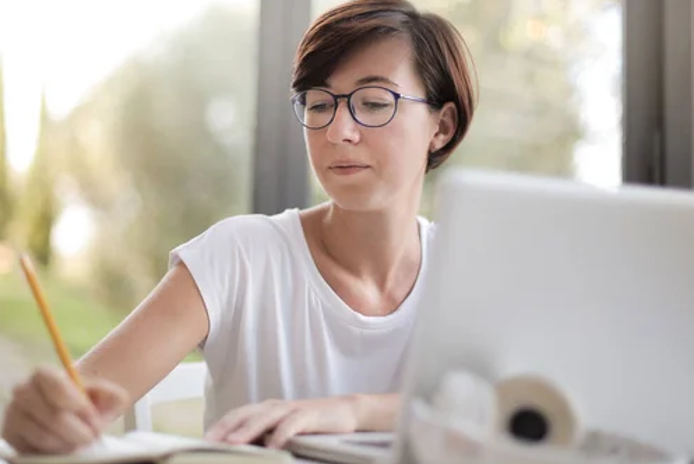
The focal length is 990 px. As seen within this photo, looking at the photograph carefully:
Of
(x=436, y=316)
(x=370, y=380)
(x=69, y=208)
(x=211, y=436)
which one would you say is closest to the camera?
(x=436, y=316)

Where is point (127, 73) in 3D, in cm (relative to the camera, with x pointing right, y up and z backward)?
(-65, 47, -295)

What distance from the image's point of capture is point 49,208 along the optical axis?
3025mm

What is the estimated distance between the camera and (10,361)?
9.90ft

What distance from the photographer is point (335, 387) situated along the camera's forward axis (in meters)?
1.58

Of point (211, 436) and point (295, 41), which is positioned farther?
point (295, 41)

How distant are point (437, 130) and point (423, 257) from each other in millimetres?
221

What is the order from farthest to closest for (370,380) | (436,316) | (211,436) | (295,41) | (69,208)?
(69,208), (295,41), (370,380), (211,436), (436,316)

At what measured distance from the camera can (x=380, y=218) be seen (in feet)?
5.44

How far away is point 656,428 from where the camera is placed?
0.93m

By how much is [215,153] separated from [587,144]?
106 centimetres

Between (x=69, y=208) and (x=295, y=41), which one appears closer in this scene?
(x=295, y=41)

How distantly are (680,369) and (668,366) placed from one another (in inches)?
0.8

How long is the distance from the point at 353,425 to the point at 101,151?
1.99 meters

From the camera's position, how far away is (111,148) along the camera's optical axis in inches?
118

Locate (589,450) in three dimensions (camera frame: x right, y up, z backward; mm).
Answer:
(211, -190, -854)

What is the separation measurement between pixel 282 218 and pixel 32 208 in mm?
1582

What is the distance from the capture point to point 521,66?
9.30 feet

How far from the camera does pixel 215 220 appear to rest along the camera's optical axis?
9.29 feet

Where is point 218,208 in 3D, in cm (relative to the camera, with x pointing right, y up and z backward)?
(-37, 7, -284)

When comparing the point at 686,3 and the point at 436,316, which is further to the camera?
the point at 686,3

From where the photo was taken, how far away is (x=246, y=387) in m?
1.58

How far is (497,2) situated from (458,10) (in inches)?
4.5
